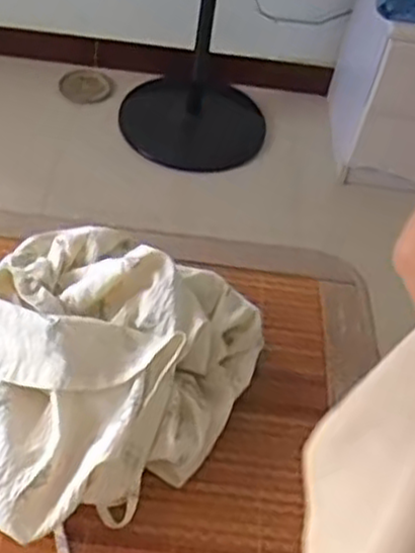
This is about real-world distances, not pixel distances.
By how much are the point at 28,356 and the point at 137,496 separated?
0.17m

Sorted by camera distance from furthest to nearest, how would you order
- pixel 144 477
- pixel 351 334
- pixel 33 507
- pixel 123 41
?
pixel 123 41
pixel 351 334
pixel 144 477
pixel 33 507

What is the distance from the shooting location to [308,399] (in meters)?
0.88

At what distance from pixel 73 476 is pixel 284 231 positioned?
1273mm

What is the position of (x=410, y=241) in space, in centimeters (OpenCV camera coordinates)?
(6.4, -1.2, 24.4)

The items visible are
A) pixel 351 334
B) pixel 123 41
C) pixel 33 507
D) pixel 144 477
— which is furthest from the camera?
pixel 123 41

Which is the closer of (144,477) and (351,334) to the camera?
(144,477)

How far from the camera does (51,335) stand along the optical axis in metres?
0.76

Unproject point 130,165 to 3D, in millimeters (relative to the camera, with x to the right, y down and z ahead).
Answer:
(-199, -287, 1941)

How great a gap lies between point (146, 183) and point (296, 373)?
1.14 m

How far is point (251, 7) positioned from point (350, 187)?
19.38 inches

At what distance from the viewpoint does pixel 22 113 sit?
6.367ft

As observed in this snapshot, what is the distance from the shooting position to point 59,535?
0.75 m

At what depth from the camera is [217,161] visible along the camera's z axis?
1804 millimetres

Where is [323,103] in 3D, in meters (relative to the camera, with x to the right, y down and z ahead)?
(0.304, -0.454, 1.983)

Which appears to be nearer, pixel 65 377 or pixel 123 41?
pixel 65 377

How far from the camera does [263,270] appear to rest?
98.5cm

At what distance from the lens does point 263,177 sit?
1828mm

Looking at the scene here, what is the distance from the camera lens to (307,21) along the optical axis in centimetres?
180.0

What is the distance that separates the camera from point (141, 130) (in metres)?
1.76

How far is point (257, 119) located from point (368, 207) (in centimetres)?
35.6

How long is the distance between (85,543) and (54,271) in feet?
0.93

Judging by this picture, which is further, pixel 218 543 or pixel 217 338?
pixel 217 338
